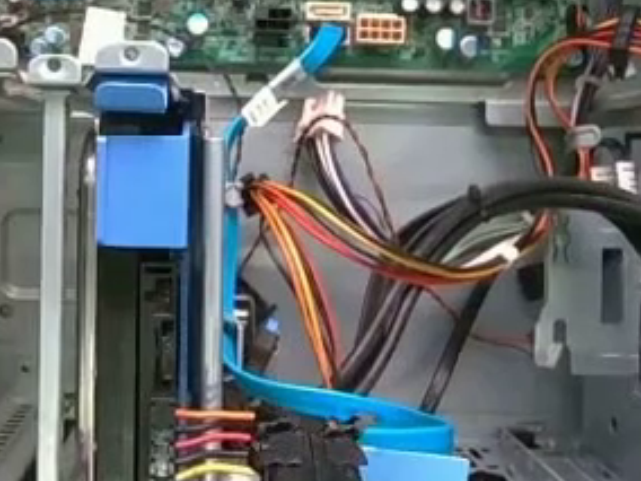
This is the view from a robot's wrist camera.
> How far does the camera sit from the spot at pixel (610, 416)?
351 millimeters
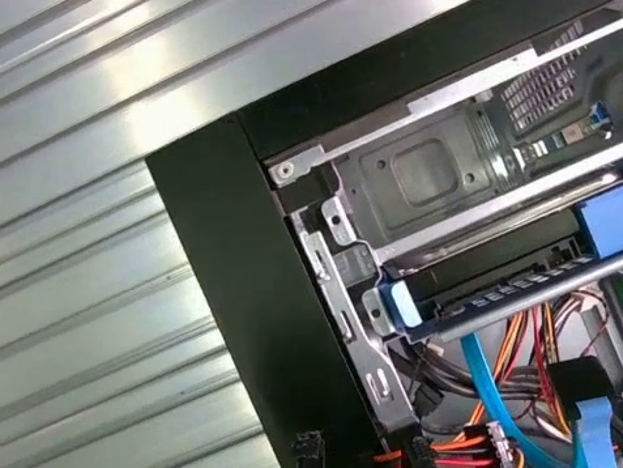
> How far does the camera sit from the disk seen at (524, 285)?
186 millimeters
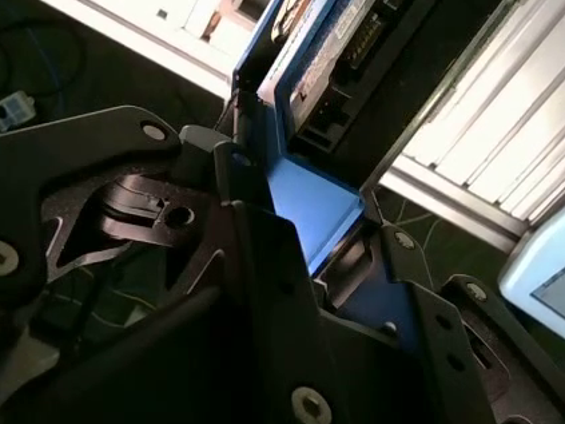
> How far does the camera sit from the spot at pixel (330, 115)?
128 millimeters
